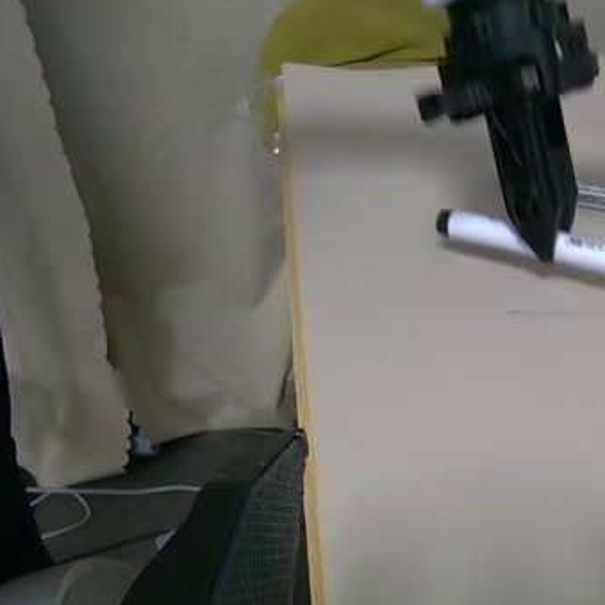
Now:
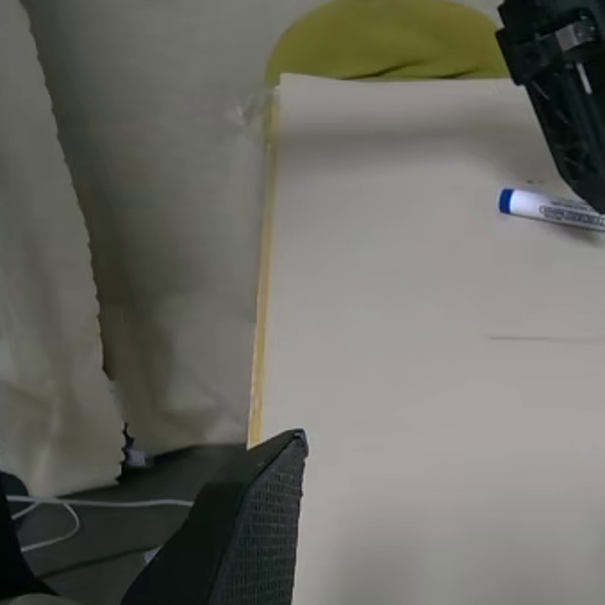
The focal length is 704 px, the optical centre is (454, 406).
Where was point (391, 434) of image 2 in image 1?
[423, 403]
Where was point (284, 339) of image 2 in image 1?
[315, 320]
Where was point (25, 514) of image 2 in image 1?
[37, 504]
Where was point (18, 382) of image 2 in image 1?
[22, 375]
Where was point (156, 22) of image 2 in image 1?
[149, 12]
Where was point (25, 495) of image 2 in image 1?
[35, 486]
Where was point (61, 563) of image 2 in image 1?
[77, 549]
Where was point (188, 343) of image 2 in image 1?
[189, 331]
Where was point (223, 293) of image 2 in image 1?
[223, 280]
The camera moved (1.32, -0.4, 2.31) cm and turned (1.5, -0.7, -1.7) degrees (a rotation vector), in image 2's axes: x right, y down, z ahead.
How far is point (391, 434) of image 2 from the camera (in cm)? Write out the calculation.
Same point in image 1: (423, 403)
Lens distortion: small
Corrected for the turn = (423, 403) rotated by (-1.5, 0.7, 1.7) degrees = (431, 421)
Parallax in x = 431 − 391 = 40 px
Pixels from centre = 431 − 454 = -23 px
Depth = (focal length × move right − pixels from centre × move ahead) / parallax = (704 × 1.32 − (-23) × 2.31) / 40 = (929.28 − (-53.13)) / 40 = 982.41 / 40 = 24.6 cm
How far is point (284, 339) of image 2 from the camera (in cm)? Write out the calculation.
Same point in image 1: (315, 320)
Lens distortion: small
Corrected for the turn = (315, 320) rotated by (-1.5, 0.7, 1.7) degrees = (327, 335)
Parallax in x = 327 − 284 = 43 px
Pixels from centre = 327 − 454 = -127 px
Depth = (focal length × move right − pixels from centre × move ahead) / parallax = (704 × 1.32 − (-127) × 2.31) / 43 = (929.28 − (-293.37)) / 43 = 1222.65 / 43 = 28.4 cm
